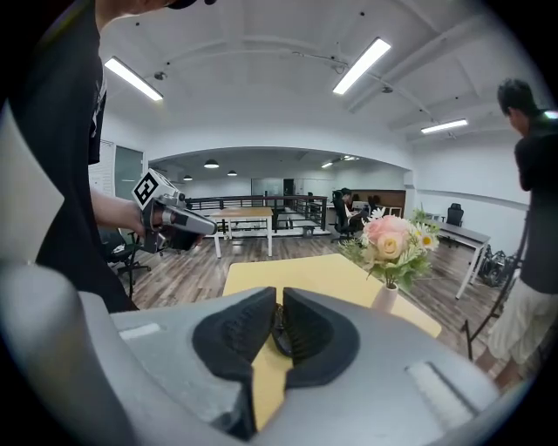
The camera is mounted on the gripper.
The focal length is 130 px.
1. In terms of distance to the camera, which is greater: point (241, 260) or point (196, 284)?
Point (241, 260).
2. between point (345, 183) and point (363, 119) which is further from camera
Point (345, 183).
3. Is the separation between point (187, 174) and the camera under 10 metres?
Yes.
